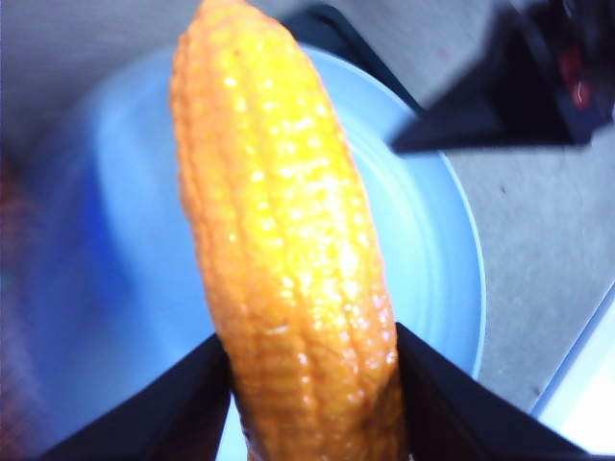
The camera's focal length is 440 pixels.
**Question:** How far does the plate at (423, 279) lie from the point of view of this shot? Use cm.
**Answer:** 32.0 centimeters

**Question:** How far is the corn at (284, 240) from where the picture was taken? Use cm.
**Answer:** 9.0 centimeters

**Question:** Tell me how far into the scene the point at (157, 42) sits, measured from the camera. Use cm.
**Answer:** 32.5 centimeters

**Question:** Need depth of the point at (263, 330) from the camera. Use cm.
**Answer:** 9.1 centimeters

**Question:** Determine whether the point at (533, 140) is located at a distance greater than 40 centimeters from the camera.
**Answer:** No

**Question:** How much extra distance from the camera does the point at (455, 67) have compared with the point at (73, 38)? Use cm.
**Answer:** 9.3 centimeters

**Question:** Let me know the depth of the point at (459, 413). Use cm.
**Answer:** 7.7 centimeters

